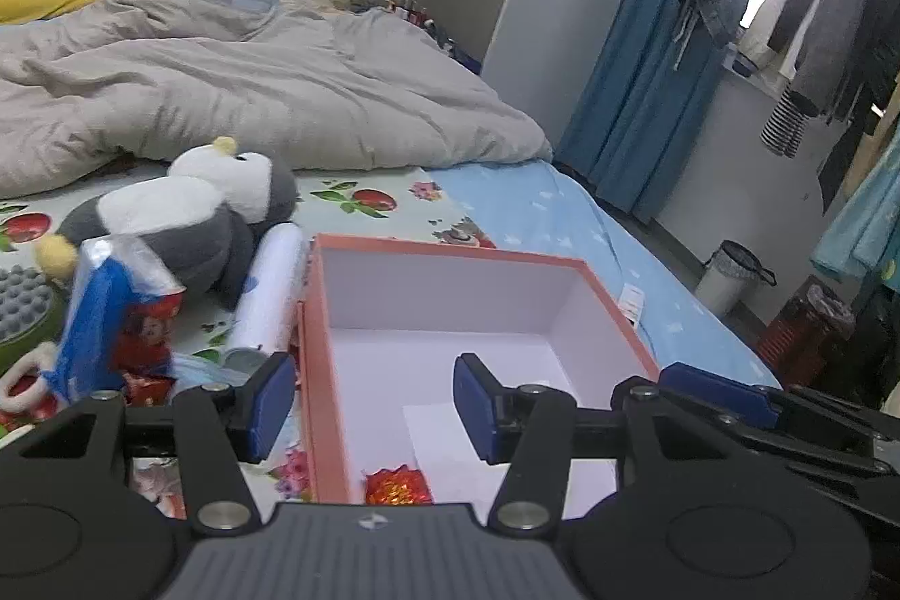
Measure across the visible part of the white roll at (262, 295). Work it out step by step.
Real size ~ 5.2 cm
Opposite edges: (244, 290), (295, 306)
Size in pixels = sqrt((295 - 244)**2 + (306 - 290)**2) = 53 px
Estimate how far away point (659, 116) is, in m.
2.010
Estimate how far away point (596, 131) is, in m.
2.387
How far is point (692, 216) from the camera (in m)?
2.102
